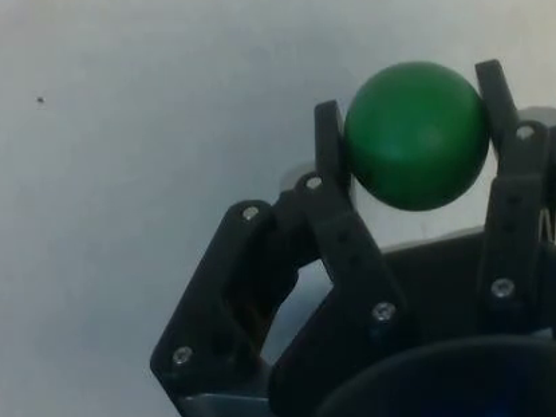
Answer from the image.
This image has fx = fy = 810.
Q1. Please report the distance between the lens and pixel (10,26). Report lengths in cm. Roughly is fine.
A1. Somewhere near 35 cm.

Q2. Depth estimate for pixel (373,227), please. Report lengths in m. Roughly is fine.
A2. 0.39 m, roughly.

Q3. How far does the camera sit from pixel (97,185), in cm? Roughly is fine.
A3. I'd estimate 40 cm.

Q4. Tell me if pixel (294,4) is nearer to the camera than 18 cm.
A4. nope

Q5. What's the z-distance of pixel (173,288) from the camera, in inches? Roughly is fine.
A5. Roughly 17 in.

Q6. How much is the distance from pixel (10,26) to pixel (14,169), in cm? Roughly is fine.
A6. 7 cm

